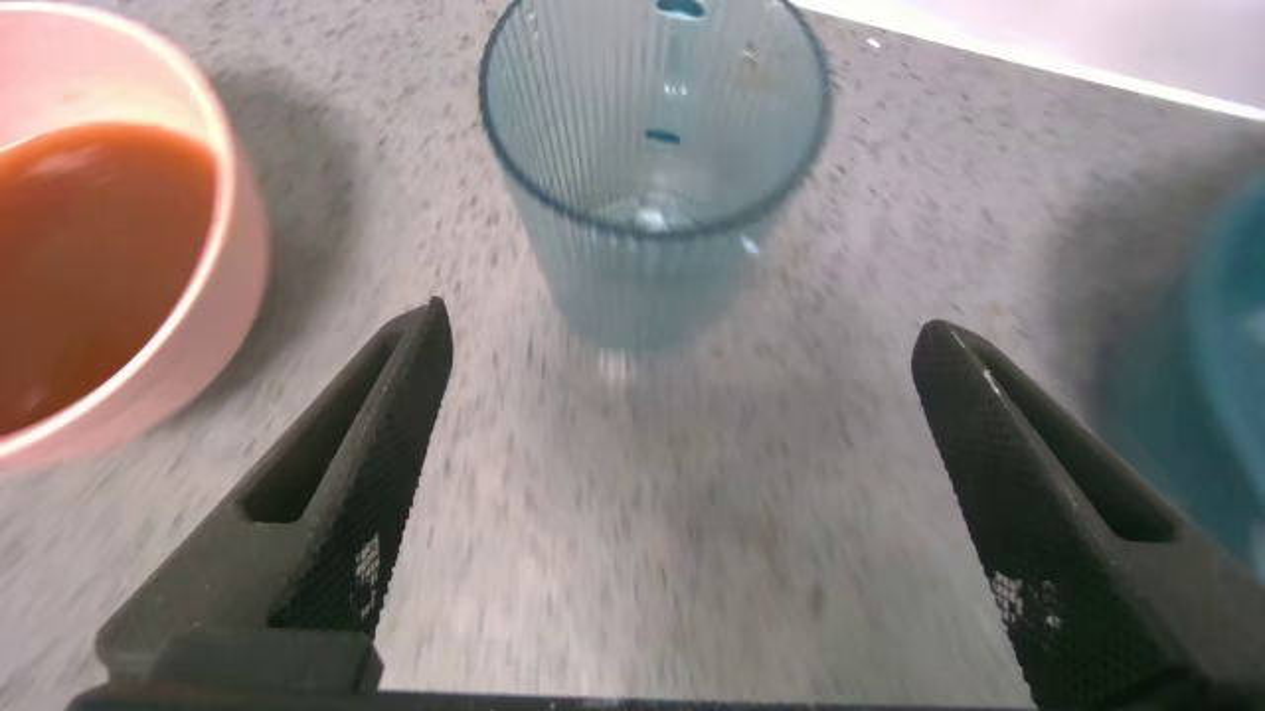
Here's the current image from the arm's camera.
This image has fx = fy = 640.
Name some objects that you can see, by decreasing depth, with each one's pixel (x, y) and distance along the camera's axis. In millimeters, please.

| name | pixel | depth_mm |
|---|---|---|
| reddish-brown sauce | [103, 228] | 227 |
| pink bowl | [62, 66] | 206 |
| teal bowl | [1184, 405] | 179 |

